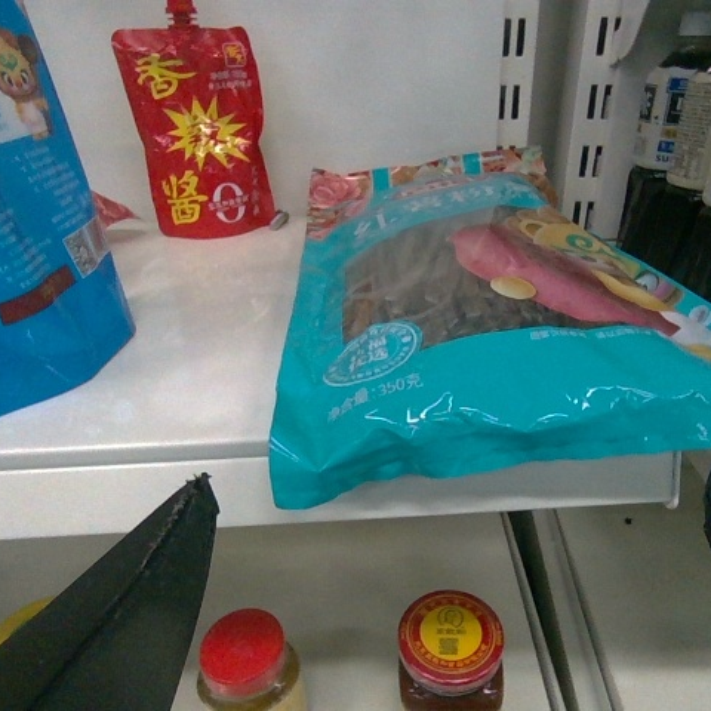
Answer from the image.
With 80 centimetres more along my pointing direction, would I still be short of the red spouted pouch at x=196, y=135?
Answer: No.
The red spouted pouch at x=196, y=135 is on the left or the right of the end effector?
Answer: Left.
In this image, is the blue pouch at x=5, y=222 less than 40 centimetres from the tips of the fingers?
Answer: Yes.
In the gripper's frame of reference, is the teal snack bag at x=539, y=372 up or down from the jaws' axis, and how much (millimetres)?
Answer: Down: 41 millimetres.
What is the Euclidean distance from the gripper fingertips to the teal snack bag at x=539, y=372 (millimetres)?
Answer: 127 millimetres.
